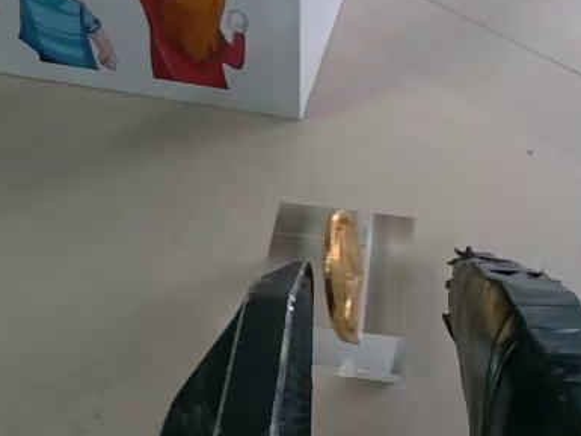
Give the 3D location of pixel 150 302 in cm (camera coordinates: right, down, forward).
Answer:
(-3.1, 1.9, 13.3)

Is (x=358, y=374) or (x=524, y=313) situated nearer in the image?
(x=524, y=313)

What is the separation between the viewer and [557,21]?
0.720ft

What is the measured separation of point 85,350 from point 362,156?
0.289 feet

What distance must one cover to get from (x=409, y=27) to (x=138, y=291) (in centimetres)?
13.9

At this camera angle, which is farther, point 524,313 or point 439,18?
point 439,18

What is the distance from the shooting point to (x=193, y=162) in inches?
6.50

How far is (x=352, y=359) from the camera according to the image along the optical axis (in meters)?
0.12

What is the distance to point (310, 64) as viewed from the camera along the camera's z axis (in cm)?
17.8

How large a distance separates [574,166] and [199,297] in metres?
0.11

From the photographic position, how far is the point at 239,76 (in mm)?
171

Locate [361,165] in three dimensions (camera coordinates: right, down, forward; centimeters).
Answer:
(2.0, -1.4, 16.5)

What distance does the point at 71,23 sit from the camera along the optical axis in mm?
170

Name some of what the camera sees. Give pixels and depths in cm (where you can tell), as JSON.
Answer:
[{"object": "small clear block", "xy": [373, 355]}, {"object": "gold coin", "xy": [344, 275], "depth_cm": 10.9}]

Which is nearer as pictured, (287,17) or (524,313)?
(524,313)

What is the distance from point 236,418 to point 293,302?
0.87 inches

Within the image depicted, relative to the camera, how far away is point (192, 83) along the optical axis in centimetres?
17.7

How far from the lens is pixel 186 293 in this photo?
0.14 meters
